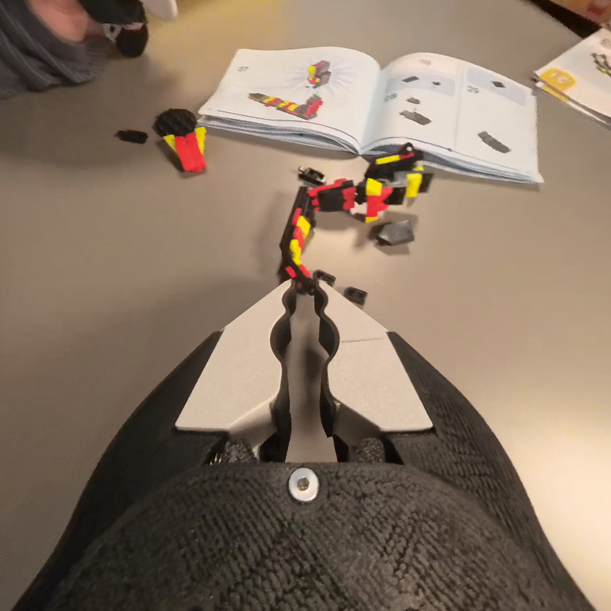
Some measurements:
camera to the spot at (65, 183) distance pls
The spot at (65, 183) is at a depth of 19.4 cm.

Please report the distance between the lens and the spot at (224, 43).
In this image, the depth of the spot at (224, 43) is roughly 24.8 cm.

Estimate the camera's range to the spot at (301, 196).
Looking through the camera, the spot at (301, 196) is about 17.1 cm away.

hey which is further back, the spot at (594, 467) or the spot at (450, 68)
Of the spot at (594, 467) and the spot at (450, 68), the camera is farther from the spot at (450, 68).

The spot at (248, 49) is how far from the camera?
From where the picture was taken, the spot at (248, 49) is about 24.3 cm away.

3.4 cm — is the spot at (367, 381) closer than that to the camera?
No.

